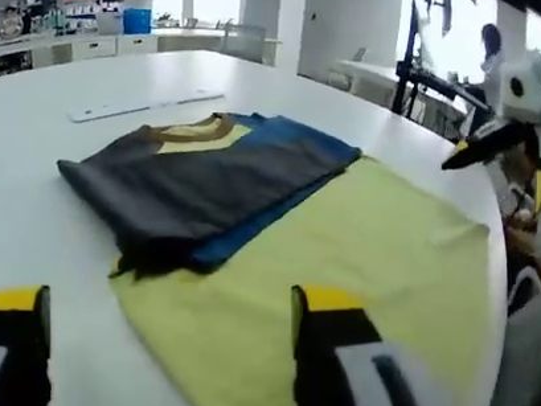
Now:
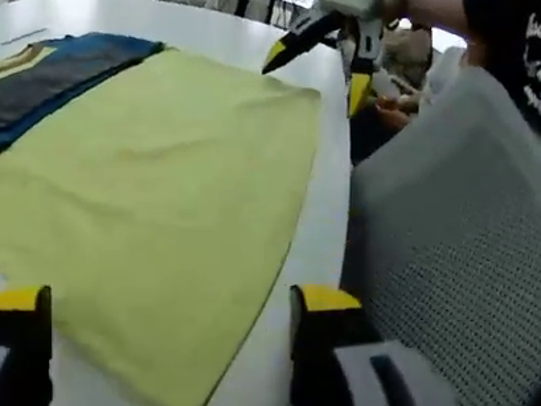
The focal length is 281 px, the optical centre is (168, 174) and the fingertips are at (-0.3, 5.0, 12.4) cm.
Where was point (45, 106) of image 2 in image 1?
[264, 214]
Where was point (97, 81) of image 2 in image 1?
[311, 190]
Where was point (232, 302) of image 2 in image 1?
out of view
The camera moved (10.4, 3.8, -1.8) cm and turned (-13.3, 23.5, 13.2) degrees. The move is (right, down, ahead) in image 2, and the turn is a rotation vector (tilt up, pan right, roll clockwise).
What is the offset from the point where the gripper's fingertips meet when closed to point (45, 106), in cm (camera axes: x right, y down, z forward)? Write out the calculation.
Same point in image 1: (264, 214)
Lens distortion: too large to triangulate
Depth by eye ≈ 25.4 cm
Right of the camera ≈ -12.2 cm
Down from the camera ≈ -6.8 cm
Offset = (right, down, depth) - fingertips = (-12.2, -6.8, 25.4) - (-0.3, 5.0, 12.4) = (-11.9, -11.8, 13.0) cm
Between the fingers? no
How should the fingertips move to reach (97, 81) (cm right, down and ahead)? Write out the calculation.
Same point in image 1: (311, 190)
Lens distortion: too large to triangulate
Depth by eye ≈ 29.9 cm
Right of the camera ≈ -8.0 cm
Down from the camera ≈ -10.6 cm
Offset = (right, down, depth) - fingertips = (-8.0, -10.6, 29.9) - (-0.3, 5.0, 12.4) = (-7.7, -15.6, 17.5) cm
Between the fingers? no
